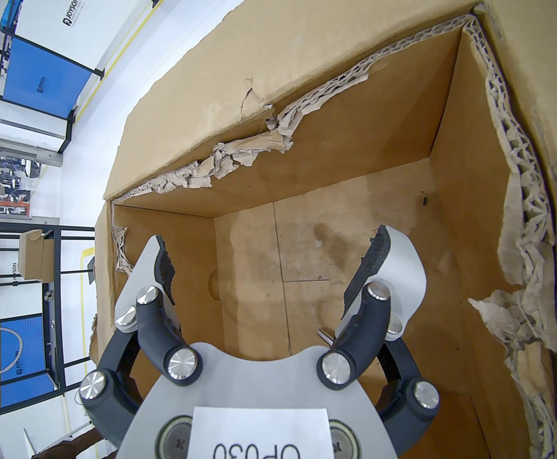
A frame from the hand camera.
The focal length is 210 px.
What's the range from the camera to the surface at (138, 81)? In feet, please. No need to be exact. The surface at (138, 81) sits about 7 feet away.
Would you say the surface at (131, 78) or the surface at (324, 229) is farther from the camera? The surface at (131, 78).
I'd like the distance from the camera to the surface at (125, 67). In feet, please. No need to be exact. Looks like 7 feet.
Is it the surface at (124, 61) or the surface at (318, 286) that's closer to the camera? It looks like the surface at (318, 286) is nearer.
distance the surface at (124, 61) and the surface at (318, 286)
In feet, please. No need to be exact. Close to 11 feet.
